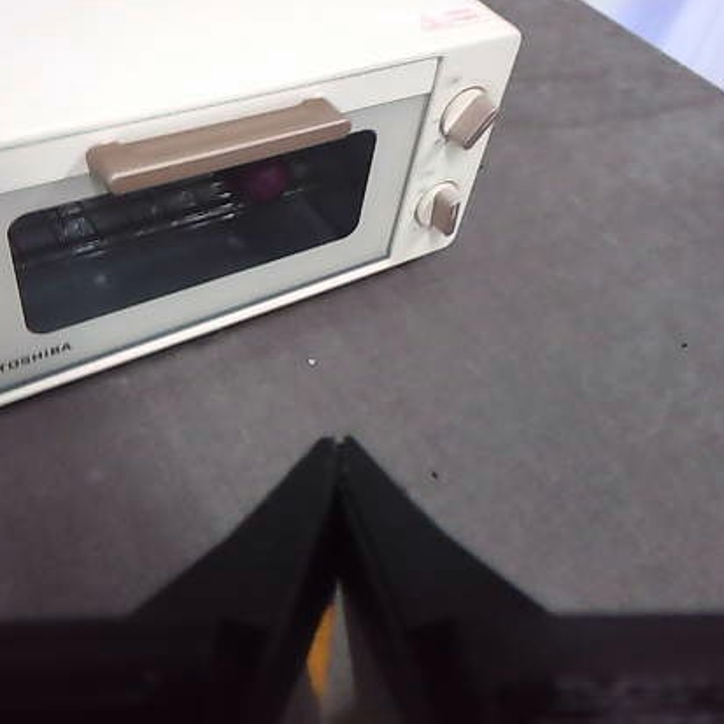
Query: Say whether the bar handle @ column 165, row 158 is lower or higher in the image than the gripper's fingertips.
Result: Higher
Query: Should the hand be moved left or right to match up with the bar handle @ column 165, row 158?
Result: Left
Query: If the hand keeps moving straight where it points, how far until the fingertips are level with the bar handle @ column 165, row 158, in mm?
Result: Around 273 mm
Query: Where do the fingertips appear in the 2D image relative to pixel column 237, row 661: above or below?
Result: Above
